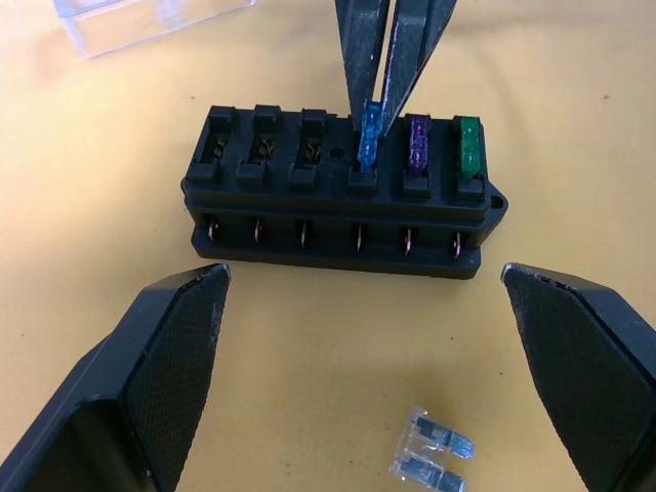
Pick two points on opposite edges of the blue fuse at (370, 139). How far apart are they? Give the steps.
Real size: about 2.0 cm
Opposite edges: (366, 172), (375, 101)
Apparent size = sqrt((375 - 366)^2 + (172 - 101)^2) = 72 px
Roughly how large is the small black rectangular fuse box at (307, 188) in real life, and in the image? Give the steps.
Real size: about 10.2 cm
Opposite edges: (183, 181), (505, 200)
Apparent size = sqrt((505 - 183)^2 + (200 - 181)^2) = 323 px
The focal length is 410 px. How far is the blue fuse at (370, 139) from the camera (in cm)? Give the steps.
Depth = focal length * real size / apparent size = 410 * 2.0 / 72 = 11.4 cm
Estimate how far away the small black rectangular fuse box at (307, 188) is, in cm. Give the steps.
Depth = focal length * real size / apparent size = 410 * 10.2 / 323 = 12.9 cm
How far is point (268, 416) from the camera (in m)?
0.113
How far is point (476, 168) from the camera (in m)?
0.116
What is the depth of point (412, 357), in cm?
12.1
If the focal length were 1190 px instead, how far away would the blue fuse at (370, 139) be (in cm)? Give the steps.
Depth = focal length * real size / apparent size = 1190 * 2.0 / 72 = 33.1 cm
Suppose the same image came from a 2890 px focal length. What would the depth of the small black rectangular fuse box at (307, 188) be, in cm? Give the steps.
Depth = focal length * real size / apparent size = 2890 * 10.2 / 323 = 91.3 cm
